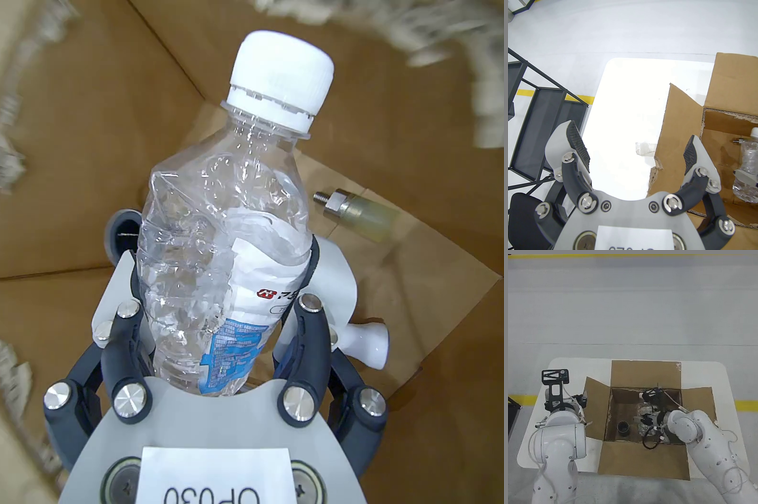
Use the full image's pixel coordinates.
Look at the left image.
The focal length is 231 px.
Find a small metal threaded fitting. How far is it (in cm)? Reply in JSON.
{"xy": [356, 212], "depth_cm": 16.1}
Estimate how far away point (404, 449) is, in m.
0.123
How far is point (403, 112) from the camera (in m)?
0.080
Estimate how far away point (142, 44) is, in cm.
14.9
